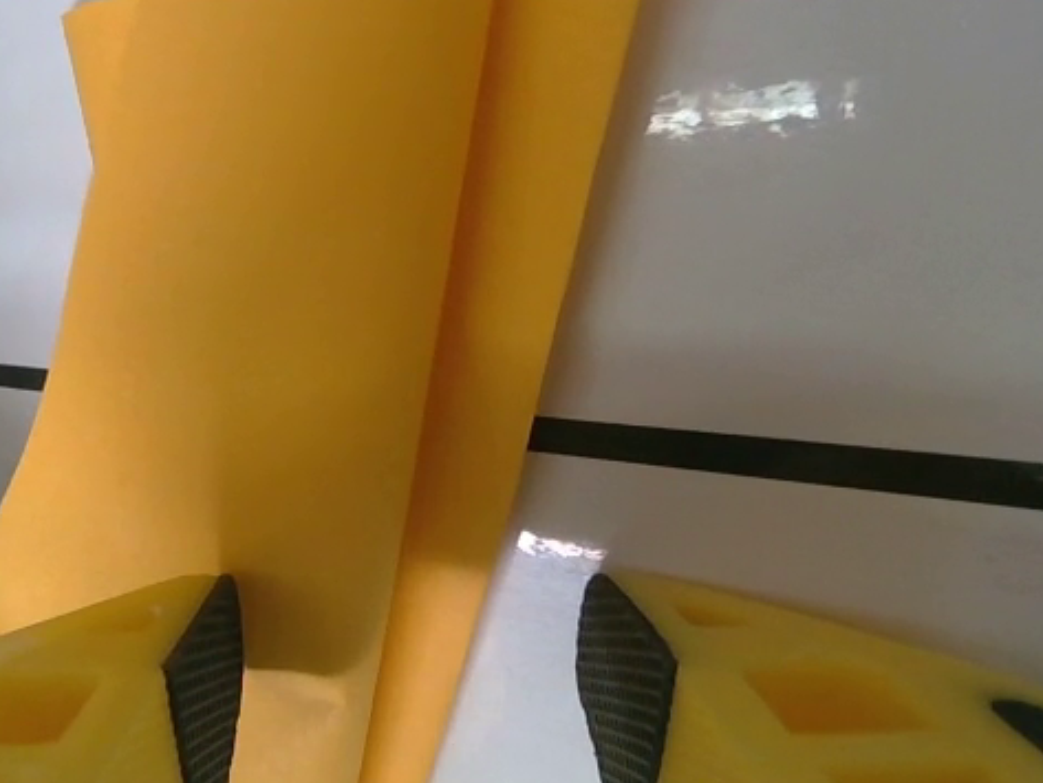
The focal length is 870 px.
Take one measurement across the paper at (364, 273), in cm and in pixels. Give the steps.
Actual size ≈ 4.9 cm
Edge pixels: (87, 204), (553, 321)
Apparent size = √((553 − 87)² + (321 − 204)²) = 480 px
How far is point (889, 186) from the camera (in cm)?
6.7
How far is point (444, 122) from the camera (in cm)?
7.5
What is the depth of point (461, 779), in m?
0.110
